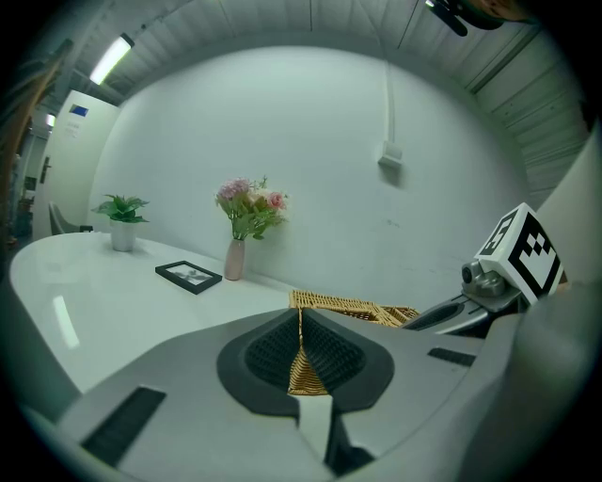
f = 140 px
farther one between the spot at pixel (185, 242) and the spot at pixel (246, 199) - The spot at pixel (185, 242)
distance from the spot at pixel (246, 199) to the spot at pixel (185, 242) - 17.7 inches
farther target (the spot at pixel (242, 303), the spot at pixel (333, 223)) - The spot at pixel (333, 223)
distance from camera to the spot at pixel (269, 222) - 18.2 inches
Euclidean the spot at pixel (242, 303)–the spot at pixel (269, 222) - 10.2 inches
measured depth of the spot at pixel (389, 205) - 19.8 inches
